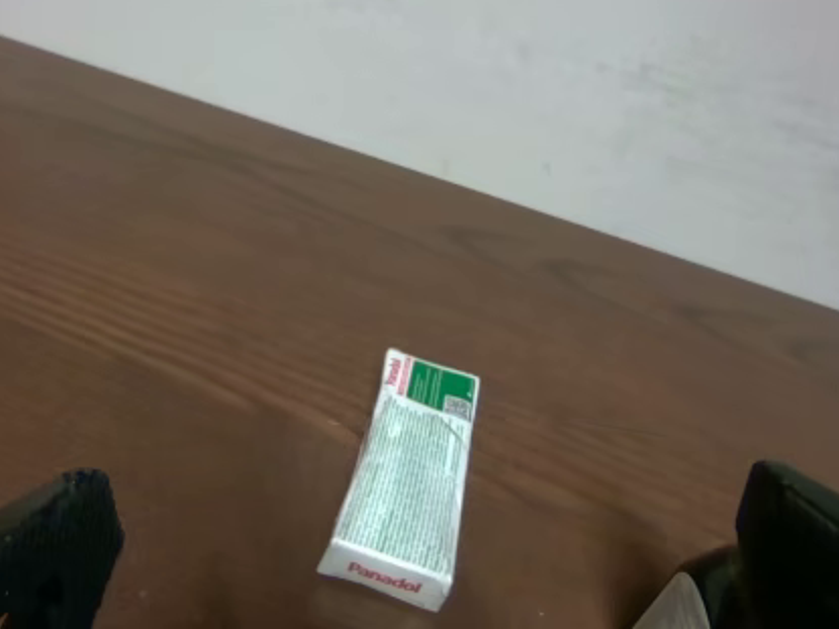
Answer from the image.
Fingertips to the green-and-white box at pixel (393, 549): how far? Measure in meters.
It's 0.172m.

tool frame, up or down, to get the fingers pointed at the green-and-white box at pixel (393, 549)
It's down in the gripper's frame.

